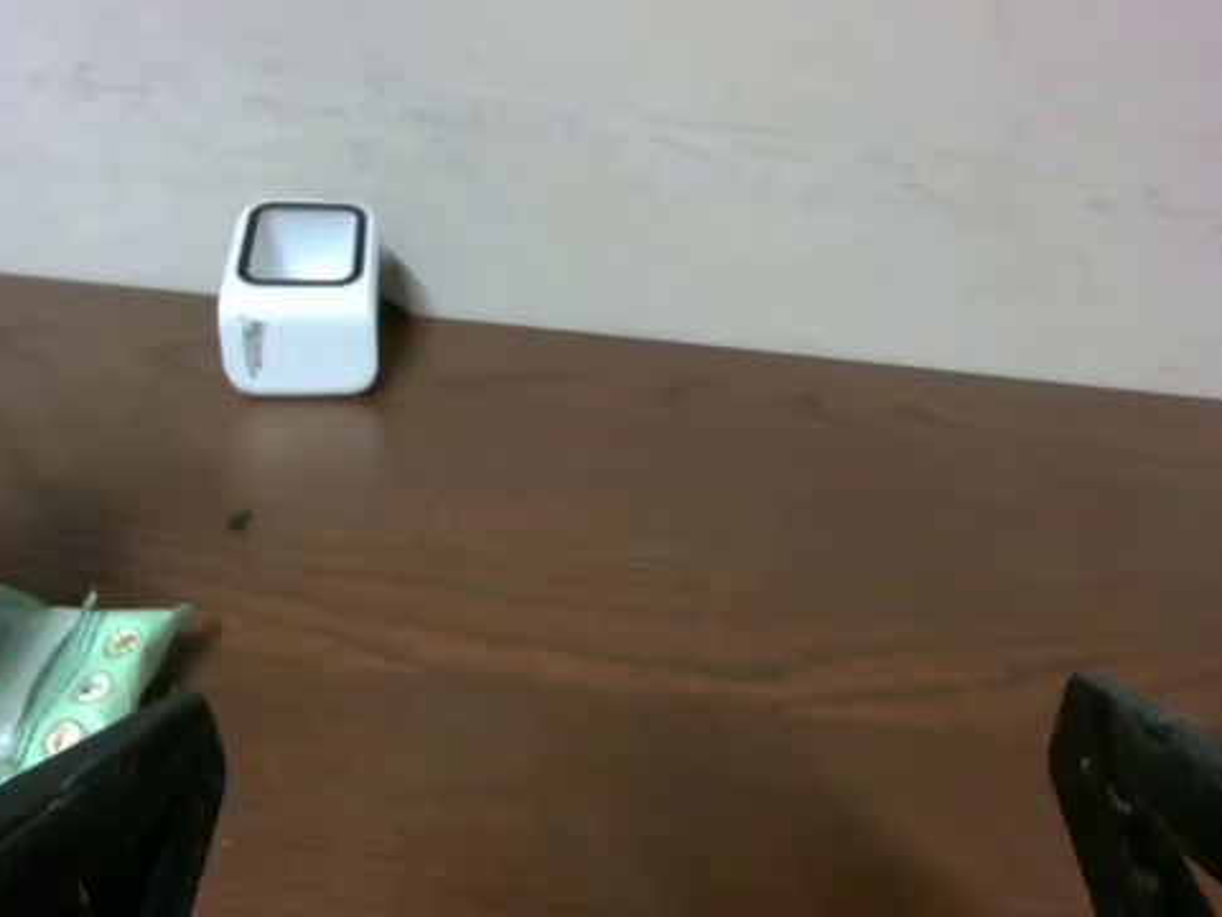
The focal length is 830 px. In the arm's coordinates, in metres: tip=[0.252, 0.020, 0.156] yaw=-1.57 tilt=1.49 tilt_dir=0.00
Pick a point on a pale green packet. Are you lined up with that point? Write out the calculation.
Pale green packet: pixel (31, 673)
Where the gripper would land if it went straight down: below the picture
Gap right in the picture ≈ -0.187 m
Gap up in the picture ≈ 0.133 m
Picture right, in the arm's axes = (cos(yaw), sin(yaw)) = (cos(-1.57), sin(-1.57)) = (0.001, -1.000)
Picture up, in the arm's axes = (-sin(yaw), cos(yaw)) = (1.000, 0.001)
Move = gap right × picture right + gap up × picture up = -0.187 × (0.001, -1.000) + 0.133 × (1.000, 0.001) = (0.133, 0.187) m
Goal = tip + move = (0.252, 0.020) + (0.133, 0.187) = (0.385, 0.207) m
Length of the move = √(0.133² + 0.187²) = 0.229 m
Lined up (within 0.02 m)? 0.229 ≥ 0.02, so no
